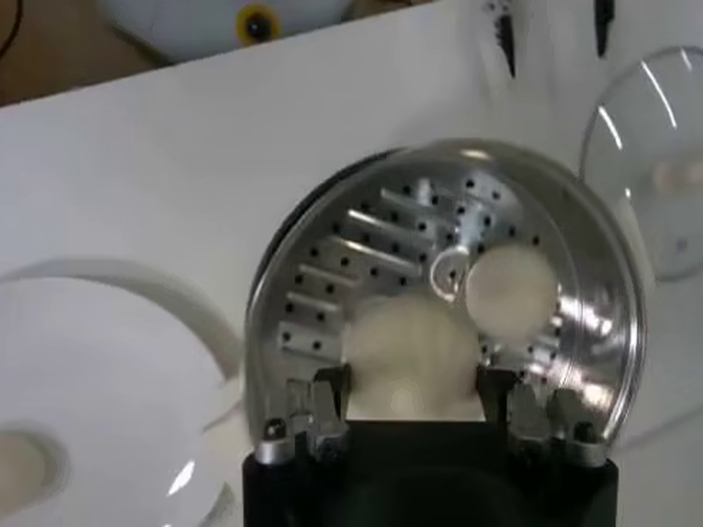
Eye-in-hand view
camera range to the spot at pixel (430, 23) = 19.4 inches
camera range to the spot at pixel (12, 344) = 18.0 inches
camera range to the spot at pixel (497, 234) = 15.2 inches
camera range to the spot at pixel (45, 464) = 19.0 inches
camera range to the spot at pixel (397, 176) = 14.3 inches
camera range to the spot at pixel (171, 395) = 19.1 inches
